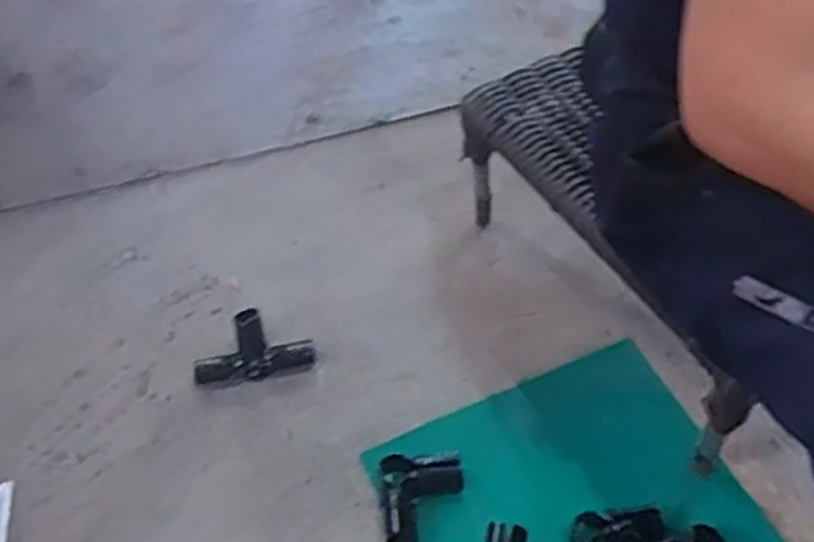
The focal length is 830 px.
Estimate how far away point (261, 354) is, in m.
0.859
